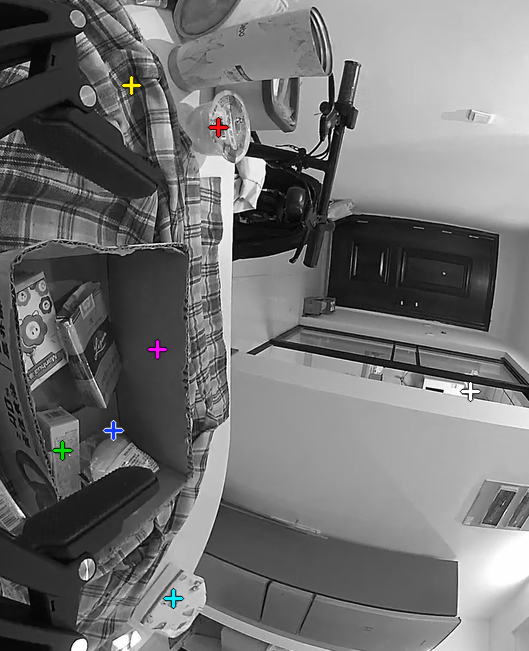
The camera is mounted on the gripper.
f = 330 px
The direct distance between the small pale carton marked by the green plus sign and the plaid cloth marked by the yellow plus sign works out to 0.324 metres.
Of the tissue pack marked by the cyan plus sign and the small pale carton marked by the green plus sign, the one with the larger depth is the tissue pack.
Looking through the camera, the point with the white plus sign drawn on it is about 2.099 metres away.
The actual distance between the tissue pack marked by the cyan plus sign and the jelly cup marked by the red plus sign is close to 0.654 metres.
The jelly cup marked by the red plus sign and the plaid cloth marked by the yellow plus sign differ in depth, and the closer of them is the plaid cloth.
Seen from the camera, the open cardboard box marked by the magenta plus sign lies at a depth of 0.248 metres.
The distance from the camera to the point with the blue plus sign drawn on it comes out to 0.286 metres.
